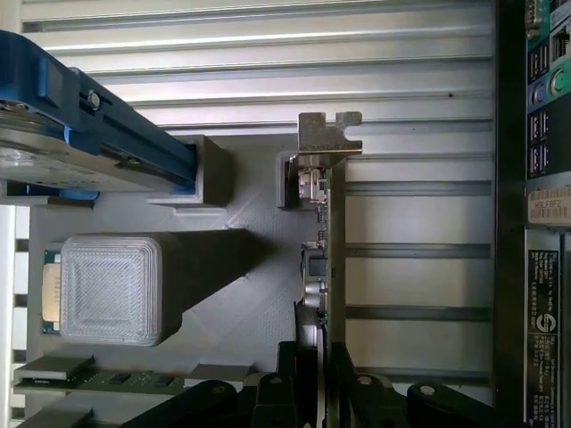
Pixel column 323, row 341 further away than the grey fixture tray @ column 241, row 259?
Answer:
No
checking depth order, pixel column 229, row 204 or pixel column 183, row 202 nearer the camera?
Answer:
Pixel column 183, row 202
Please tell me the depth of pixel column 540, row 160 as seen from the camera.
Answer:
About 18.3 centimeters
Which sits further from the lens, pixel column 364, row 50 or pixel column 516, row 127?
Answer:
Pixel column 364, row 50
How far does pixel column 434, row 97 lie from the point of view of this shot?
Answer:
About 22.4 centimeters
